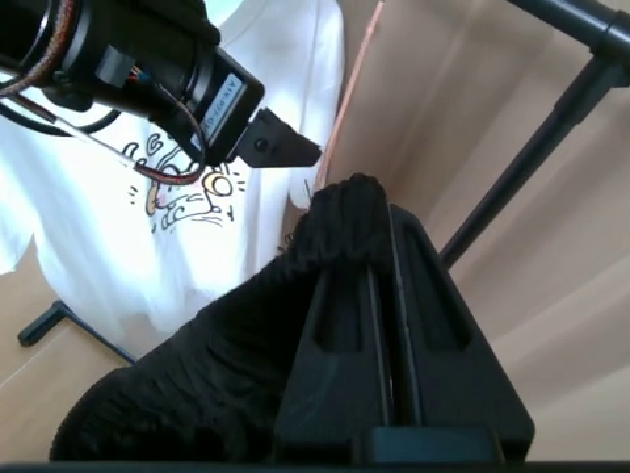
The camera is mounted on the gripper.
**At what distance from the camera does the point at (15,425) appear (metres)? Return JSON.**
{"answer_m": 1.067}

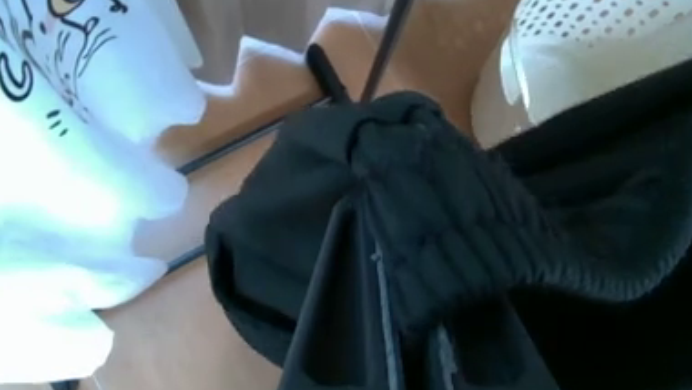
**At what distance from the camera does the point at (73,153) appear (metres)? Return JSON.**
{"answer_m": 0.491}

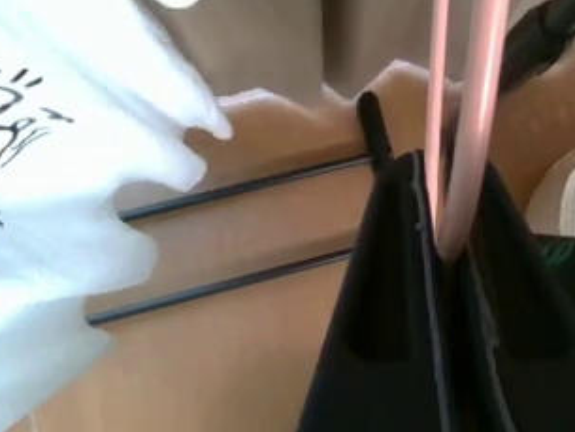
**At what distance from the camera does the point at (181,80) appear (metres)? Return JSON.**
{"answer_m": 0.612}

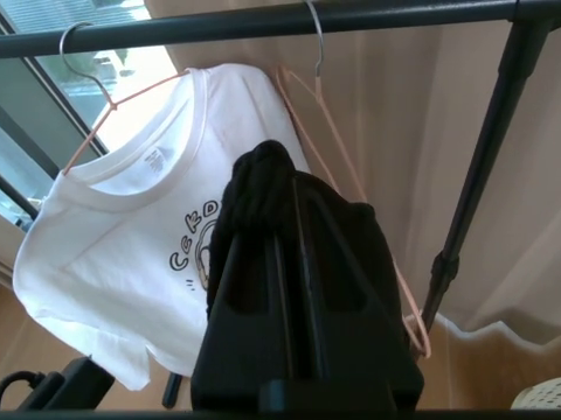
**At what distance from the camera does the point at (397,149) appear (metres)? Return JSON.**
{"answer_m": 0.684}

